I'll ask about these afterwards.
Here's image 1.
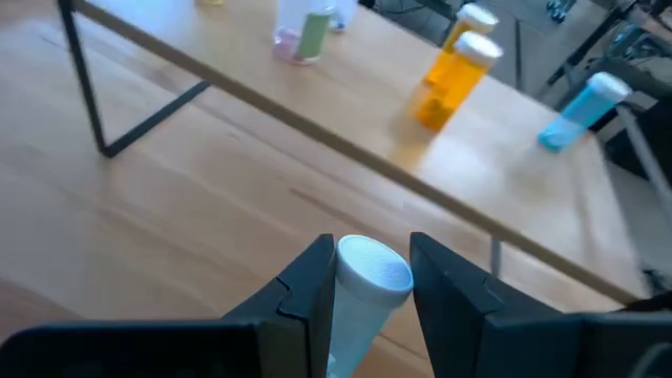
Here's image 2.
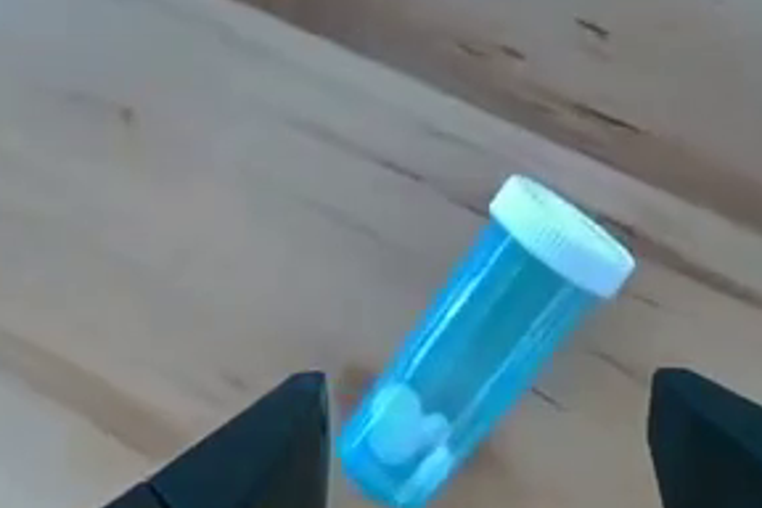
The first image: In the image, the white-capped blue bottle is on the right.
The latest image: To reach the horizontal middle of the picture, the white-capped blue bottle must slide left.
